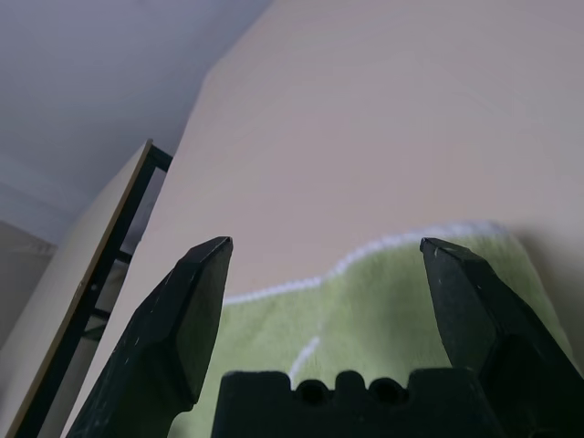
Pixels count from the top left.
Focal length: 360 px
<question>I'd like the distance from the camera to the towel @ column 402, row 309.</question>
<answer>The camera is 19.4 cm from the towel @ column 402, row 309.</answer>
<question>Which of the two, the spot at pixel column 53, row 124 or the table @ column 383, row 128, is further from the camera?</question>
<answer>The farther one is the spot at pixel column 53, row 124.</answer>
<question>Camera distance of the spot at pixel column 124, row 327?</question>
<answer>About 57.7 cm from the camera.</answer>
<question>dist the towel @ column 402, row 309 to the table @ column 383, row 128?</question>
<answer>Best guess: 18.0 cm.</answer>
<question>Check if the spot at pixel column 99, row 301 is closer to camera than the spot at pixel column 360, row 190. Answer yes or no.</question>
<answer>no</answer>
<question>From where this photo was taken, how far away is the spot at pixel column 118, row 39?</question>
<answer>Maybe 125.1 cm.</answer>
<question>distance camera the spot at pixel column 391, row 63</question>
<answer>Its depth is about 35.8 cm.</answer>
